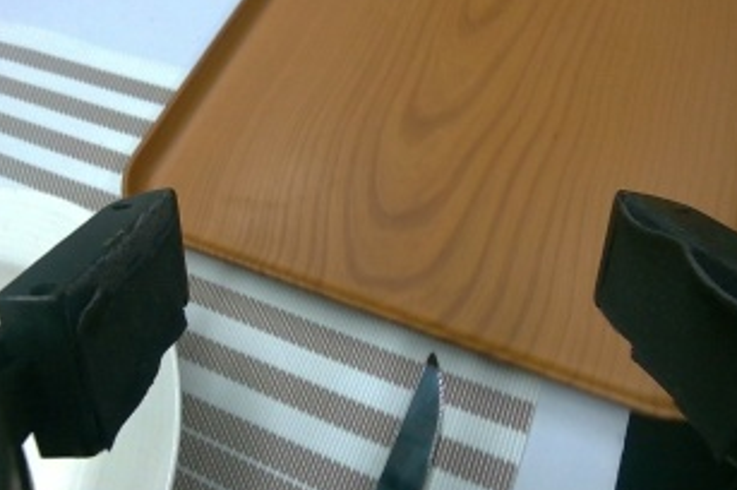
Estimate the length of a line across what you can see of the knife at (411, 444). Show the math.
Physical span ≈ 1.4 cm
Edge pixels: (397, 439), (435, 452)
Apparent span = √((435 − 397)² + (452 − 439)²) = 40 px
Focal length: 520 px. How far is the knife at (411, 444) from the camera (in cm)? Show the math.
Depth = focal length × physical span / apparent span = 520 × 1.4 / 40 = 18.2 cm
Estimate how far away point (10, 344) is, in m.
0.067
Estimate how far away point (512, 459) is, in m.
0.181
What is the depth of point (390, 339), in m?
0.206
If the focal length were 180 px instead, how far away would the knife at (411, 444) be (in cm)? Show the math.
Depth = focal length × physical span / apparent span = 180 × 1.4 / 40 = 6.3 cm
